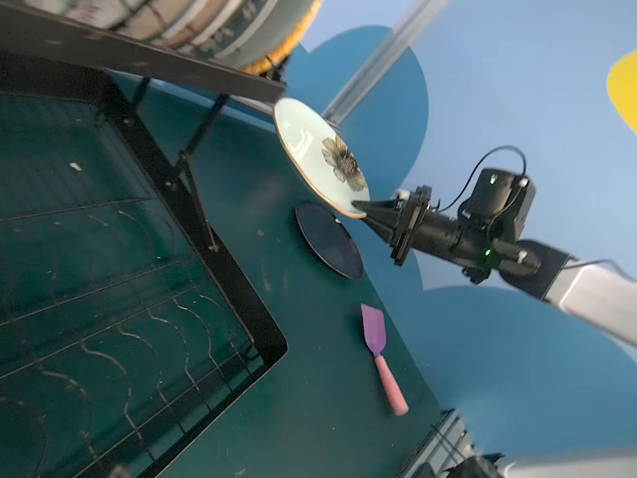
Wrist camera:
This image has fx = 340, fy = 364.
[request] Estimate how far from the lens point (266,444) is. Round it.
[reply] 37 cm.
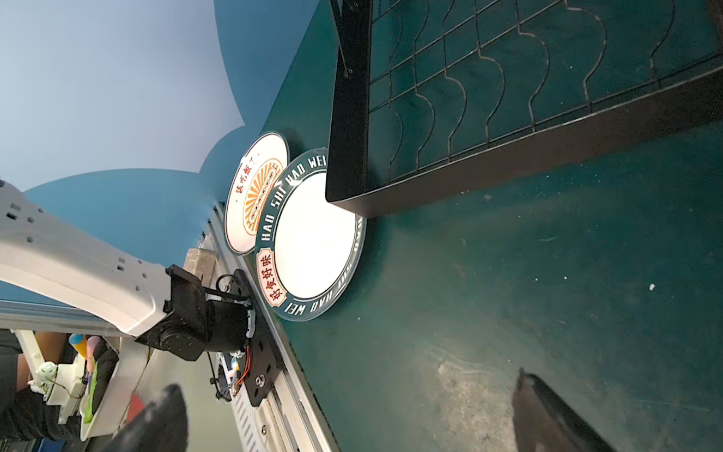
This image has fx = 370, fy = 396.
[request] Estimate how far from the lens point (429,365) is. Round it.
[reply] 32 cm.
